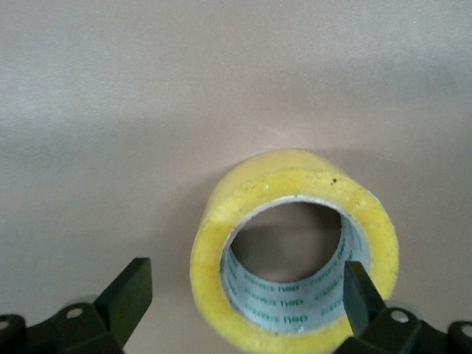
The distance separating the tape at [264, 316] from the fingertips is three centimetres.
